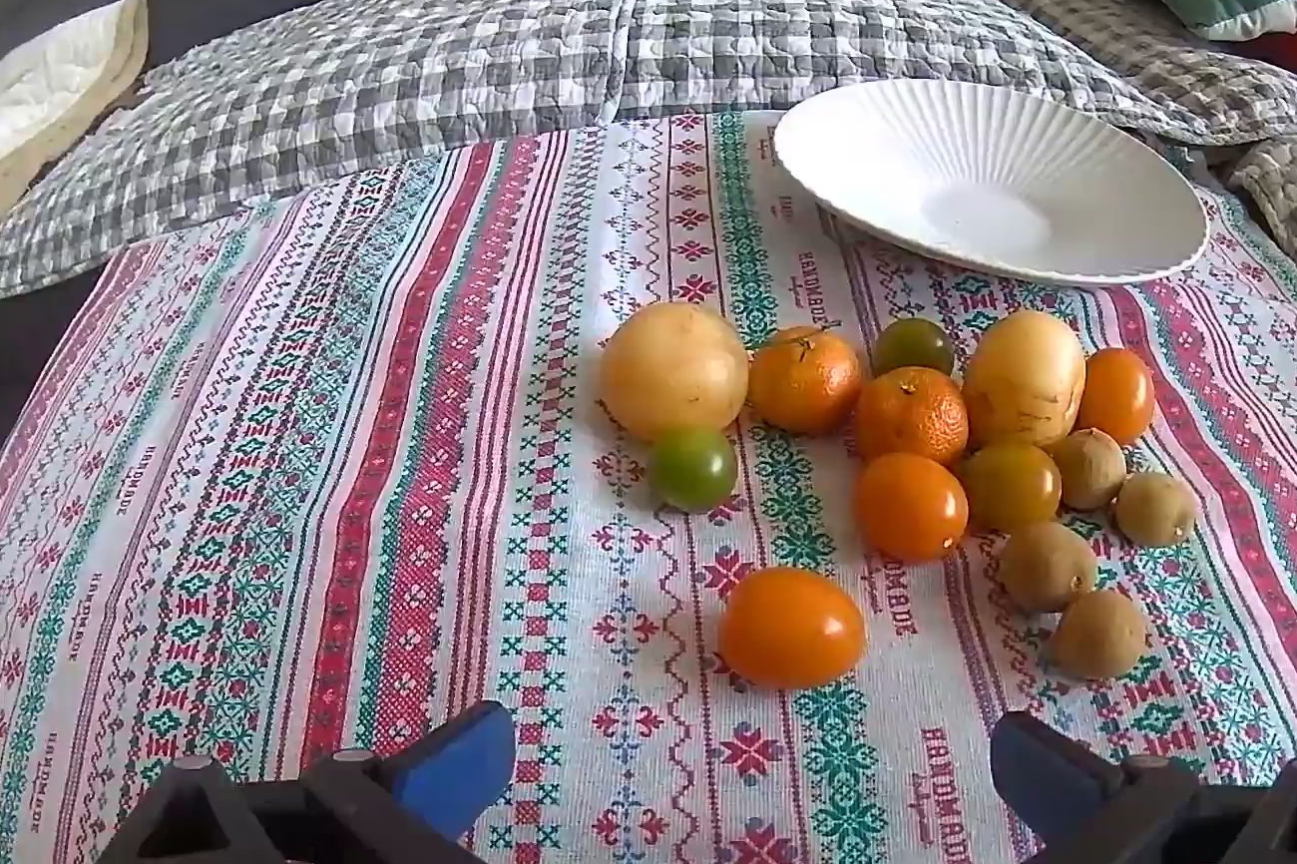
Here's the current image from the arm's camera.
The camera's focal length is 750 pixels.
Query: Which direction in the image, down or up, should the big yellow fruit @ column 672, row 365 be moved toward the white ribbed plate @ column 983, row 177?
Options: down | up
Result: up
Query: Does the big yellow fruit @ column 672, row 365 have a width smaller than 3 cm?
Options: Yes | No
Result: No
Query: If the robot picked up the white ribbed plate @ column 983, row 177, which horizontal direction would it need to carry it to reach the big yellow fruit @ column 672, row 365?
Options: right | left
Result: left
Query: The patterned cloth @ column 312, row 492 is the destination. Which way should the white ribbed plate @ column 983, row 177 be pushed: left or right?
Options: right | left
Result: left
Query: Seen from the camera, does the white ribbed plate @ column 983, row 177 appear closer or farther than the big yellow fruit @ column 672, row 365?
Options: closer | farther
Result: farther
